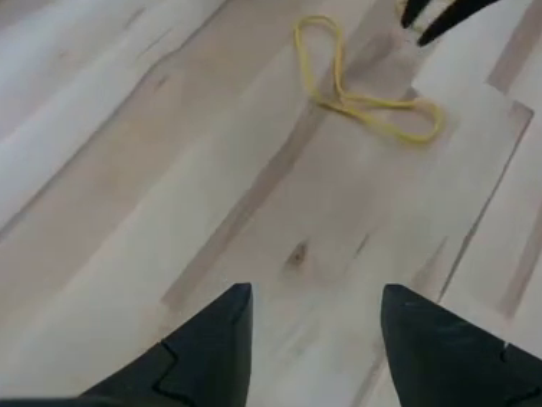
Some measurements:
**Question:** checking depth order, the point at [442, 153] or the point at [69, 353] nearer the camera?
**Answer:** The point at [69, 353].

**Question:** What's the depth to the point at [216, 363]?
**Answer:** 6.7 cm.

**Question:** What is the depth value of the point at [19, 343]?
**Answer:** 23.1 cm.

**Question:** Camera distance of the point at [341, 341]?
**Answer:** 25.4 cm.

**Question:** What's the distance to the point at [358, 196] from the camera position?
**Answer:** 29.2 cm.

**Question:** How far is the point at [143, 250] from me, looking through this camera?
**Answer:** 25.9 cm.

